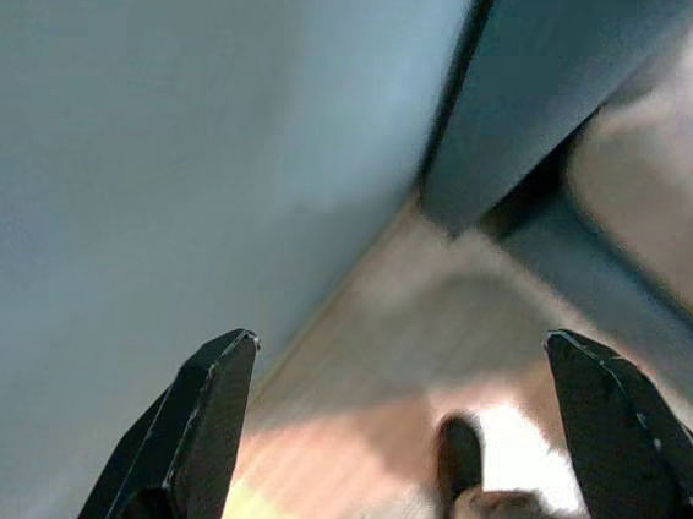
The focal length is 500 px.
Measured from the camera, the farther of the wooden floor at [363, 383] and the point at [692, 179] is the wooden floor at [363, 383].
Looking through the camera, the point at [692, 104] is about 12.0 inches away.
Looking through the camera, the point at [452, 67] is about 14.1 inches away.
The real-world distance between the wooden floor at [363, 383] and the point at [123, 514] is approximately 24.6 inches.
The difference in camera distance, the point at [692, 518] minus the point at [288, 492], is -23.1 inches.
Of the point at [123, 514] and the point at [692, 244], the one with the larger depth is the point at [692, 244].
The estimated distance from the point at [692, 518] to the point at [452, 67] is 13.5 inches.
